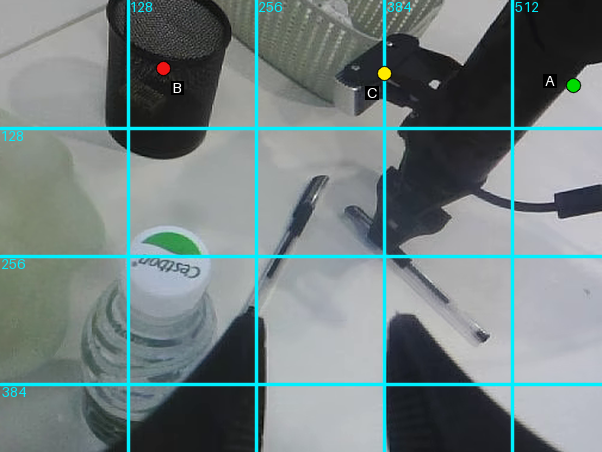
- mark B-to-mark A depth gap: 32.0 cm
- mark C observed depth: 35.8 cm
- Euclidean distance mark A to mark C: 46.2 cm
